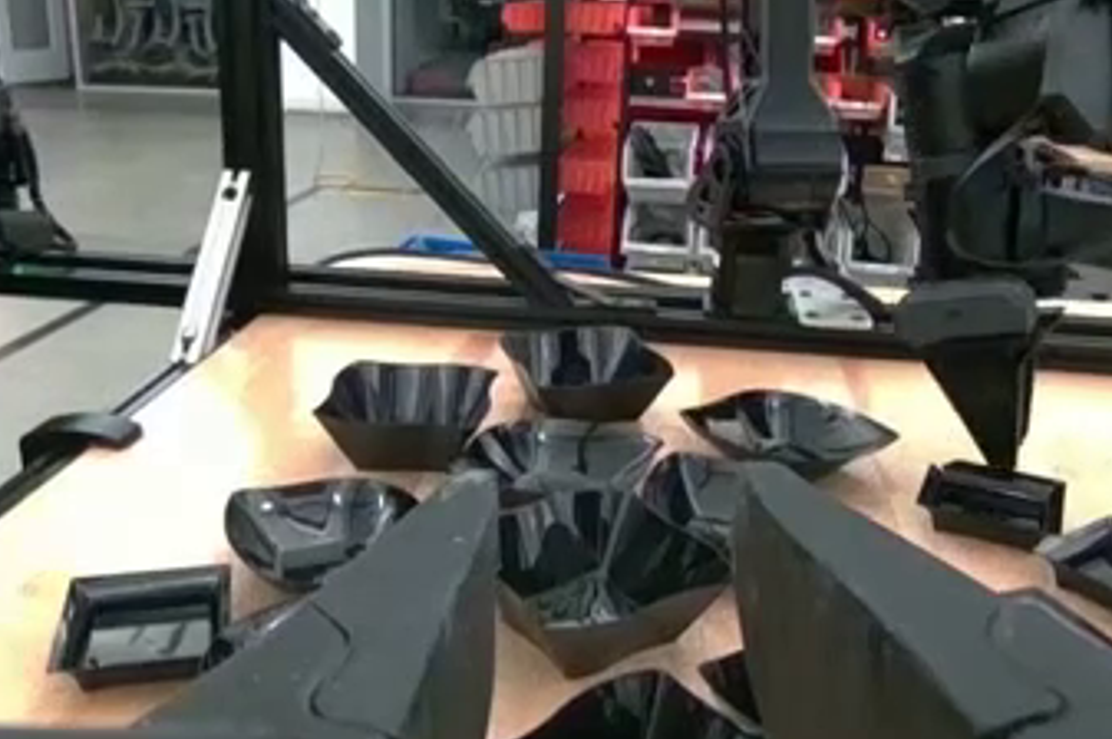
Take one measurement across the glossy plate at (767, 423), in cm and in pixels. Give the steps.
Actual size ≈ 9.7 cm
Opposite edges: (699, 407), (868, 453)
Size in the image = √((868 − 699)² + (453 − 407)²) = 175 px
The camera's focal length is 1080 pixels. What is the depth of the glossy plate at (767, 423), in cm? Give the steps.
Distance from the camera = focal length × actual size ÷ size in the image = 1080 × 9.7 ÷ 175 = 59.9 cm
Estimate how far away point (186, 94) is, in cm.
508.7
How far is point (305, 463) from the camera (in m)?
0.57
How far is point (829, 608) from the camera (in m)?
0.08
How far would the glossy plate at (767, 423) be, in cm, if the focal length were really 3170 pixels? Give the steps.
Distance from the camera = focal length × actual size ÷ size in the image = 3170 × 9.7 ÷ 175 = 175.7 cm
